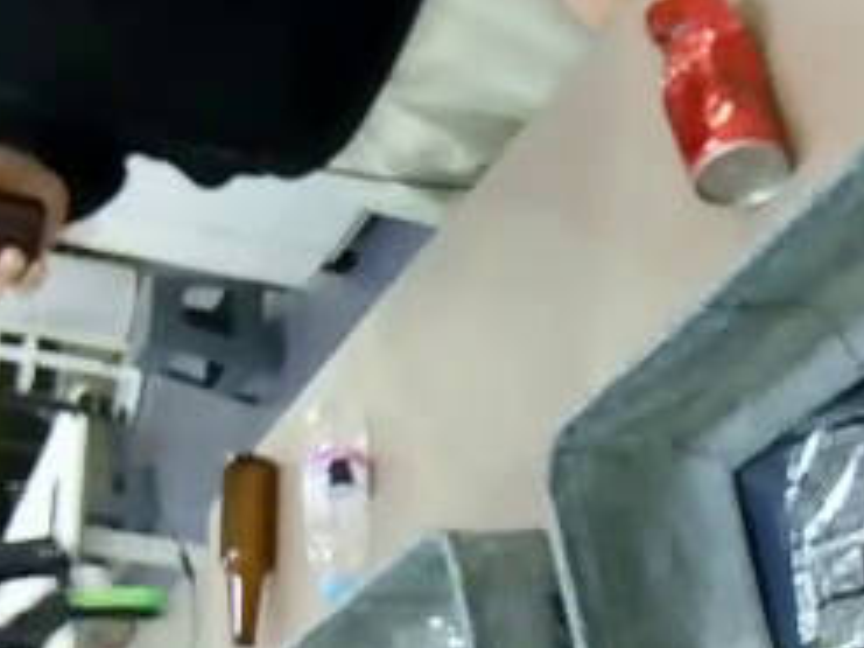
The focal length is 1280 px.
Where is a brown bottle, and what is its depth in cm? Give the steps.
Position in the image: (253, 481)
Edges: (250, 457), (250, 646)
Apparent size = 646 − 457 = 189 px
Actual size ≈ 18.7 cm
Depth = focal length × actual size ÷ apparent size = 1280 × 18.7 ÷ 189 = 126.6 cm
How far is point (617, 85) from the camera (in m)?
0.818
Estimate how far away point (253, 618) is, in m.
1.206
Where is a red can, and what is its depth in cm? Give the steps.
Position in the image: (718, 96)
Edges: (666, 110), (770, 79)
Apparent size = √((770 − 666)² + (110 − 79)²) = 109 px
Actual size ≈ 5.8 cm
Depth = focal length × actual size ÷ apparent size = 1280 × 5.8 ÷ 109 = 68.1 cm
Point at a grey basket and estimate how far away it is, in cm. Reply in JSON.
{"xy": [484, 579], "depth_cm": 69.7}
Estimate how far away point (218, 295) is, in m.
4.054
